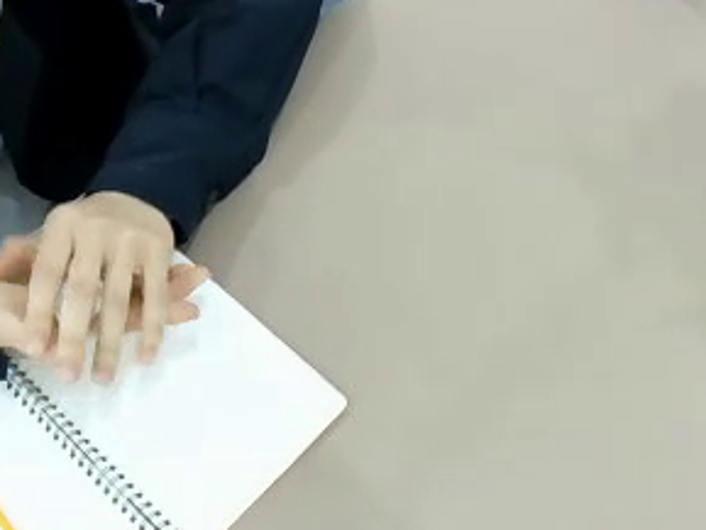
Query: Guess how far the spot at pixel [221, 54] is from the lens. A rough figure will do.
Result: 593 millimeters
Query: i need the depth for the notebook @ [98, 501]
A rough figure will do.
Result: 523 millimeters
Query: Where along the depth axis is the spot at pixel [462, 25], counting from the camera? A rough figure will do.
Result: 688 millimeters
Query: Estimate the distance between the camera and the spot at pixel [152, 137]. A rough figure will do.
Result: 572 millimeters
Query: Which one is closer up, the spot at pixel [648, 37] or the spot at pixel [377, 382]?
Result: The spot at pixel [377, 382]
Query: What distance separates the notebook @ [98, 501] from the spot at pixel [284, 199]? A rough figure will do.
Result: 243 millimeters
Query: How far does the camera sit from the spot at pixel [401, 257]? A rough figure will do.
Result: 601 millimeters
